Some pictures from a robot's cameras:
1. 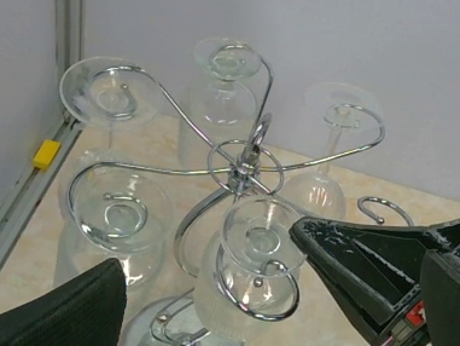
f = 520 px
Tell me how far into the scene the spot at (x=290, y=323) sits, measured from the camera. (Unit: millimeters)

667 mm.

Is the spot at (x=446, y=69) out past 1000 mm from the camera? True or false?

False.

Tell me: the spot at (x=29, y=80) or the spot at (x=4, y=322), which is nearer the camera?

The spot at (x=4, y=322).

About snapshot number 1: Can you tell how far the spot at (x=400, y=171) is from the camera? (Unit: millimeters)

893 mm.

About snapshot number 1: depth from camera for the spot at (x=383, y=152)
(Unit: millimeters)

872 mm.

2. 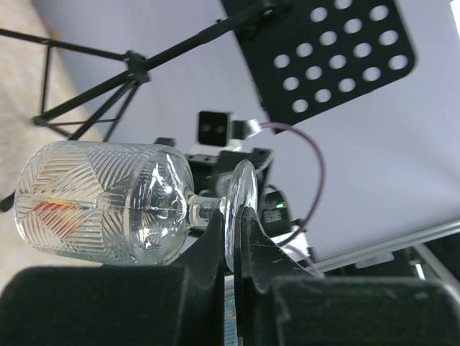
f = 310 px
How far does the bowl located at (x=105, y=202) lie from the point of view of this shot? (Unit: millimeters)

156 mm.

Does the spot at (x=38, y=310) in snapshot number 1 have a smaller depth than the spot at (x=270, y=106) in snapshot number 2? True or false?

True.

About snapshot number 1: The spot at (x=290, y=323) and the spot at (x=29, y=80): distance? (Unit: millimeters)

481 mm.

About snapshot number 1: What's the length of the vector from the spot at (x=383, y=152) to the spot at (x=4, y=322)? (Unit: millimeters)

834 mm.

